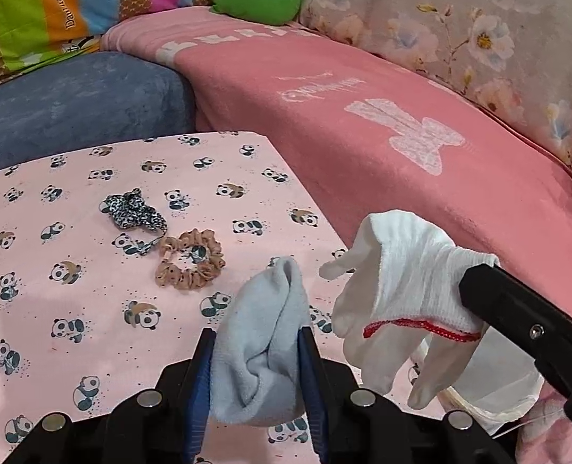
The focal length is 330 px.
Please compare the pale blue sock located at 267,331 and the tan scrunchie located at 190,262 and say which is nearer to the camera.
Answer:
the pale blue sock
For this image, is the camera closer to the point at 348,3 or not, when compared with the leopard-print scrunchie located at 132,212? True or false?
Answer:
false
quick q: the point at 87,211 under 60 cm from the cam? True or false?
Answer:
true
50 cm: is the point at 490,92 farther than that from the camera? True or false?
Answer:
true
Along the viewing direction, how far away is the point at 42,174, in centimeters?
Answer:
36.6 cm
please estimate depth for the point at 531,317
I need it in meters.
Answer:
0.082 m
